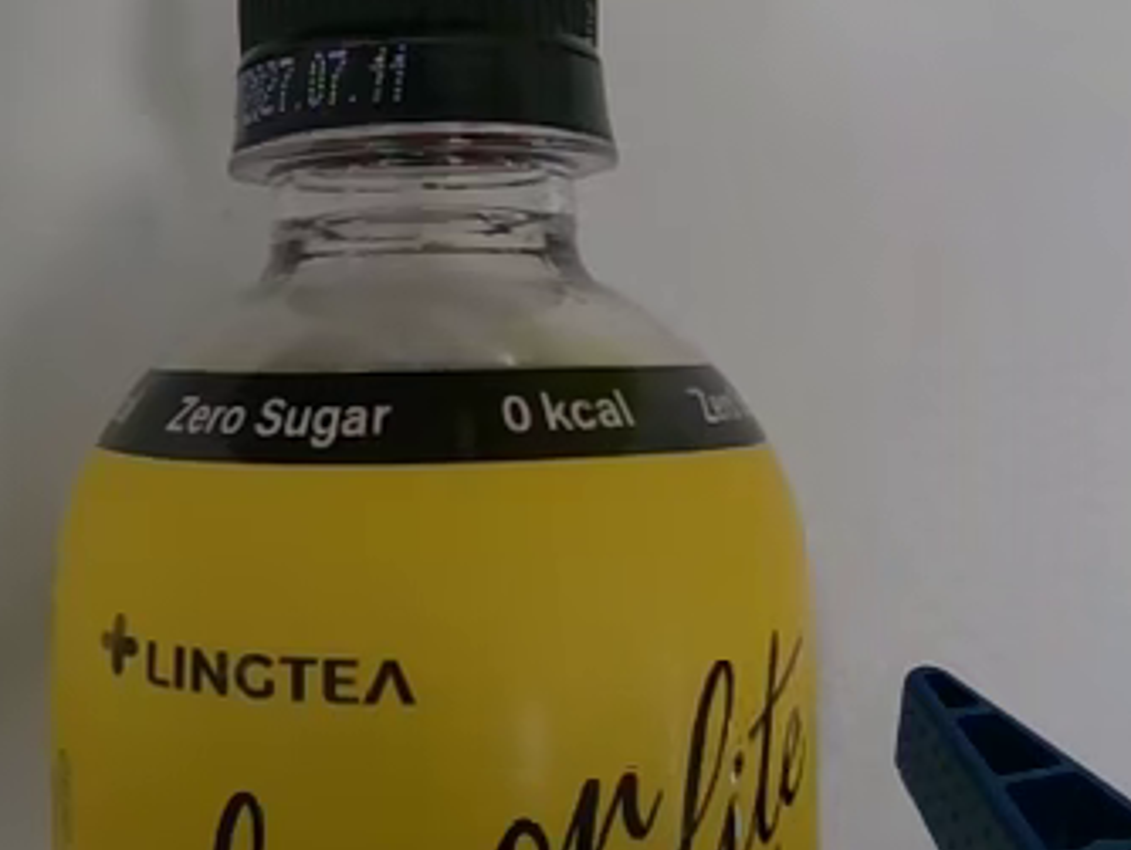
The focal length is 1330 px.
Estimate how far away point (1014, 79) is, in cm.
16.1
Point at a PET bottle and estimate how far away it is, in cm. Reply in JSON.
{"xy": [445, 844], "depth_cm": 8.3}
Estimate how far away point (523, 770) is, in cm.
8.3
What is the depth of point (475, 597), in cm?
8.4
